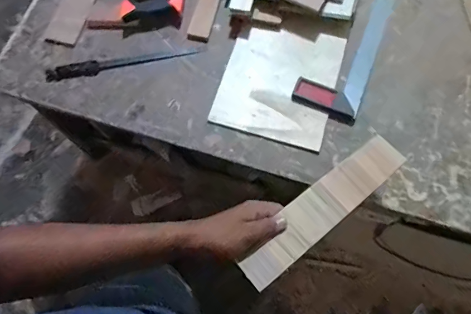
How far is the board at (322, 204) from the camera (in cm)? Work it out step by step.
Endpoints: (245, 274), (391, 145)
Physical size ≈ 27.7 cm
Size in the image = √((391 - 245)² + (274 - 145)²) = 195 px
Focal length ≈ 380 px
Distance = focal length × physical size / size in the image = 380 × 27.7 / 195 = 54.0 cm
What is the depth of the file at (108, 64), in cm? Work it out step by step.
Endpoints: (45, 72), (202, 51)
Physical size ≈ 31.5 cm
Size in the image = √((202 - 45)² + (72 - 51)²) = 158 px
Distance = focal length × physical size / size in the image = 380 × 31.5 / 158 = 75.8 cm
